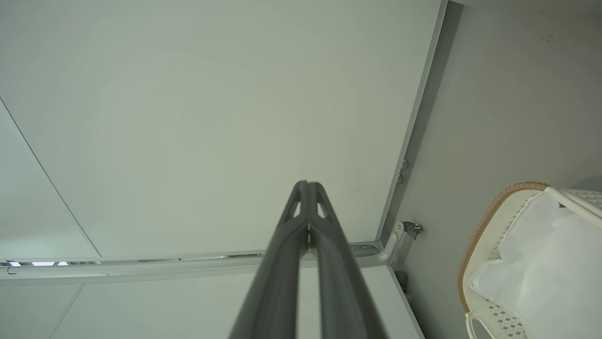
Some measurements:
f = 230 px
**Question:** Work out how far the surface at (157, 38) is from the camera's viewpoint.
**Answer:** 0.553 m

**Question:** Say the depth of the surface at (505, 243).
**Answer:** 0.396 m

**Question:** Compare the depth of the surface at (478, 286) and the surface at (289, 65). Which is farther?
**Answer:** the surface at (289, 65)

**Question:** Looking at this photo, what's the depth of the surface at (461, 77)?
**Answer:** 0.615 m

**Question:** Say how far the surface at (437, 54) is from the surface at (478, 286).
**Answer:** 0.641 m

